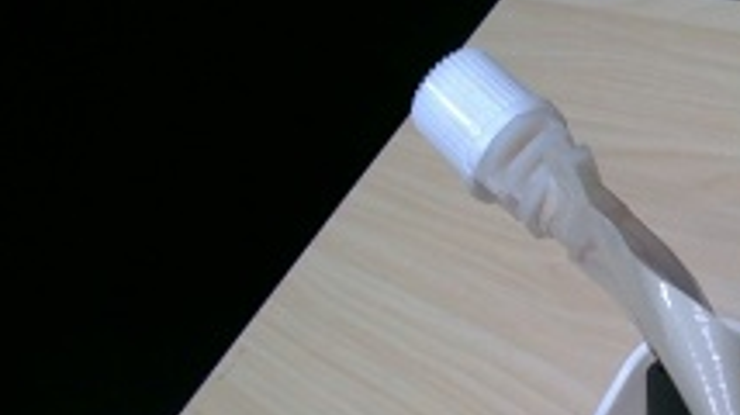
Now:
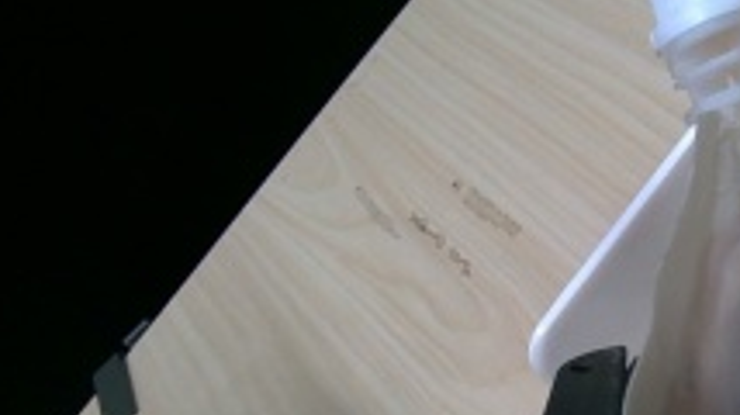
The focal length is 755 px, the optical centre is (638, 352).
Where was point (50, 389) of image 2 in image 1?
out of view
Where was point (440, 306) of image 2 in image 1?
out of view
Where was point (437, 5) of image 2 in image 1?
[301, 295]
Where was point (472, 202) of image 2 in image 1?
out of view
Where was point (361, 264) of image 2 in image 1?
out of view
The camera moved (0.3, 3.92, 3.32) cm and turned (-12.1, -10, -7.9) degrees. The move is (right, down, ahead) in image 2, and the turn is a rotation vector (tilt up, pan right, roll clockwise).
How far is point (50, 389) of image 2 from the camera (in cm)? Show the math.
In image 1: out of view, so can't triangulate
Depth by eye ≈ 43.9 cm
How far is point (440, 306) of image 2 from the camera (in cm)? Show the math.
In image 1: out of view, so can't triangulate
Depth by eye ≈ 31.8 cm
